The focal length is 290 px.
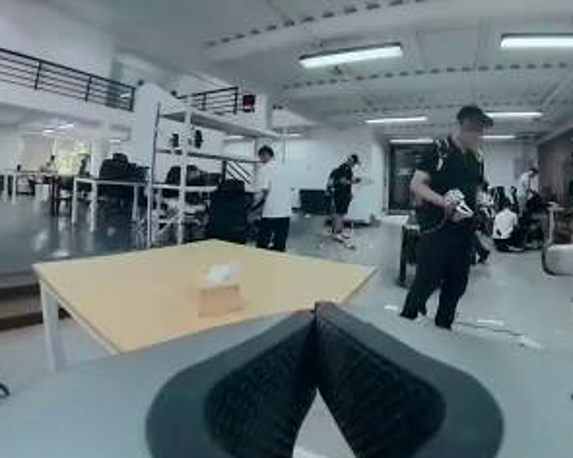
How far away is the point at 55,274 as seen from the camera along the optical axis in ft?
2.944

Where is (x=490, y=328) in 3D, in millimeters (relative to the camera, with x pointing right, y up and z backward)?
(1570, -852, -2014)

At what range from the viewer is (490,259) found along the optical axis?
154.24 inches

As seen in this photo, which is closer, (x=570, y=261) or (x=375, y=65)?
(x=570, y=261)

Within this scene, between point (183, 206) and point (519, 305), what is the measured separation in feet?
11.071

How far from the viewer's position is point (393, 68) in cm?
356.1

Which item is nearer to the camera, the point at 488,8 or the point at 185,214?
the point at 488,8

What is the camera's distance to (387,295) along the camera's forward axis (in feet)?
9.471

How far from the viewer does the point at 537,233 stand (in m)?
4.485

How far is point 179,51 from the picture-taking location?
9.733 ft

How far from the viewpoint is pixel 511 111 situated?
4.156m

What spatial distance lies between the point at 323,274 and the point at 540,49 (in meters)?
3.862

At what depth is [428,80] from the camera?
3.663 m

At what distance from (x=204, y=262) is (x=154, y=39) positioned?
2.786m

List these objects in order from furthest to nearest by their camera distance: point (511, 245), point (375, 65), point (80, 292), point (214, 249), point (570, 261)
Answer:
point (511, 245)
point (375, 65)
point (214, 249)
point (80, 292)
point (570, 261)

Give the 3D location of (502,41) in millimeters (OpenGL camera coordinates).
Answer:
(1949, 1611, -1873)

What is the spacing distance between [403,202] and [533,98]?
128.28 inches

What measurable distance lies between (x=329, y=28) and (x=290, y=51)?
3.173ft

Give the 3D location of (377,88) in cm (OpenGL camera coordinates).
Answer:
(144.6, 220.1, -411.1)

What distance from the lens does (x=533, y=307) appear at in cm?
222.6

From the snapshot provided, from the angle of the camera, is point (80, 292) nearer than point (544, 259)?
No

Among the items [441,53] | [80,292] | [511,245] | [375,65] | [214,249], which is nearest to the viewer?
[80,292]

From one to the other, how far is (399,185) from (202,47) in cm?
433.1
